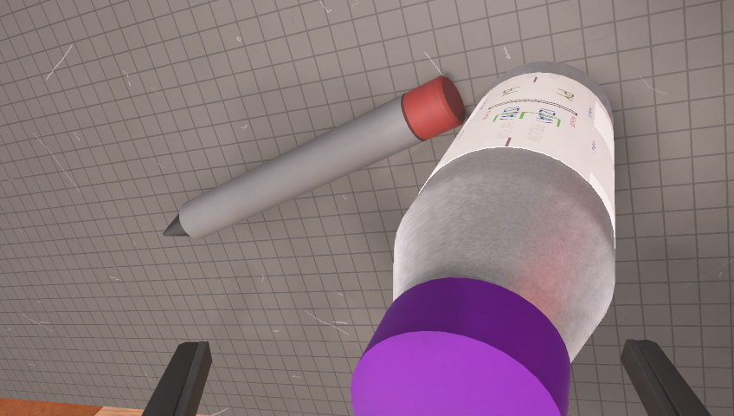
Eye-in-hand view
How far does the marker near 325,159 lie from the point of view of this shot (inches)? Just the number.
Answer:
7.9
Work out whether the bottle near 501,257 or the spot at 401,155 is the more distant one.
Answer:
spot at 401,155
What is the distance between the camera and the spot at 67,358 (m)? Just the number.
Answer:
0.344
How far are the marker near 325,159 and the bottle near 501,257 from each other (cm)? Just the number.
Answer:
11.9
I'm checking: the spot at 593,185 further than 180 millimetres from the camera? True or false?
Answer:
false
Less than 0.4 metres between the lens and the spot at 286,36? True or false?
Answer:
true
